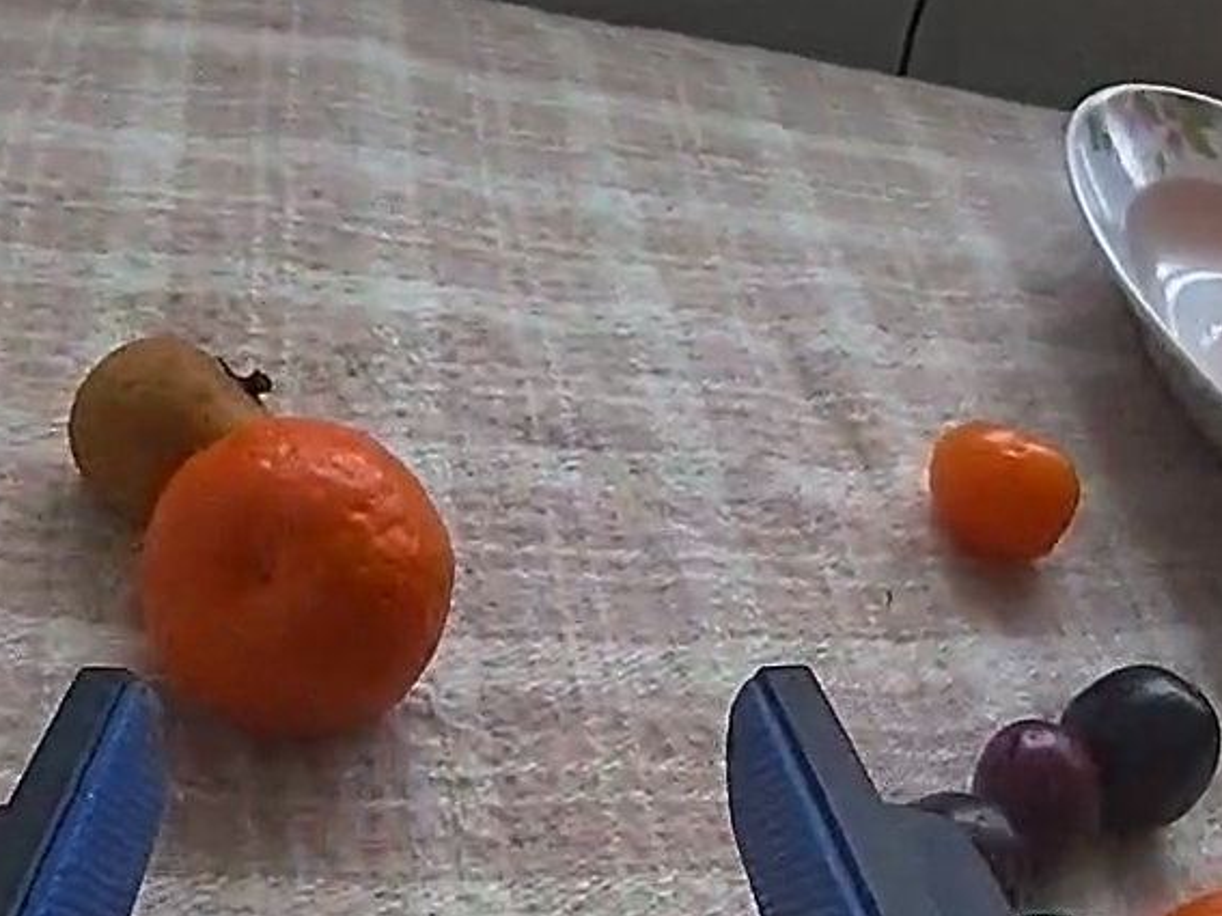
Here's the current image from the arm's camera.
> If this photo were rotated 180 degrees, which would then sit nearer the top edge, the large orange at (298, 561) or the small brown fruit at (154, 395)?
the large orange
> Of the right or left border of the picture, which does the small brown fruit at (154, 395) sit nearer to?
left
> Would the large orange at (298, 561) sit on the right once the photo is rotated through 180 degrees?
yes
